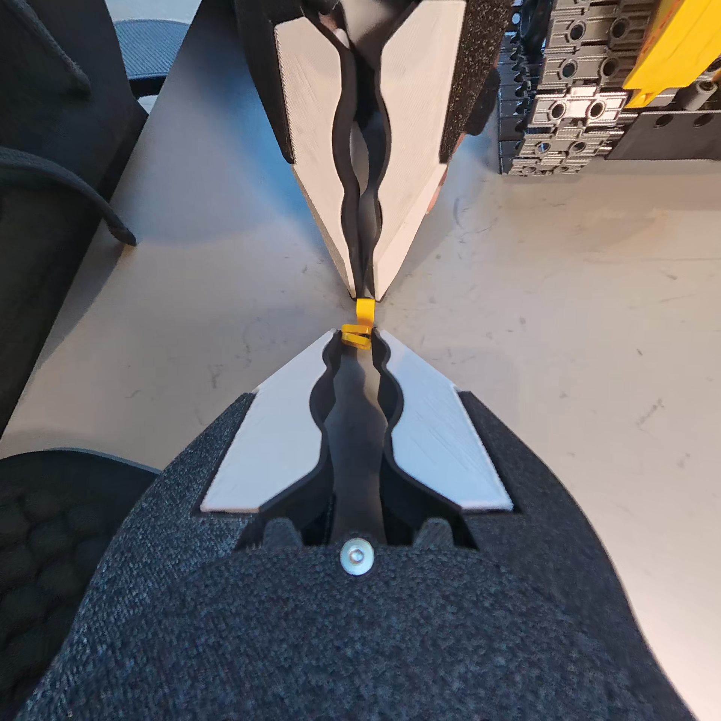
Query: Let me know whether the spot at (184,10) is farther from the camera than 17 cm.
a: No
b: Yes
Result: b
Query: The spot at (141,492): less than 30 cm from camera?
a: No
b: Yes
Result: b
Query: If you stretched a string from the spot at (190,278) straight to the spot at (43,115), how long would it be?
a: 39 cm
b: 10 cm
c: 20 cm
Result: b
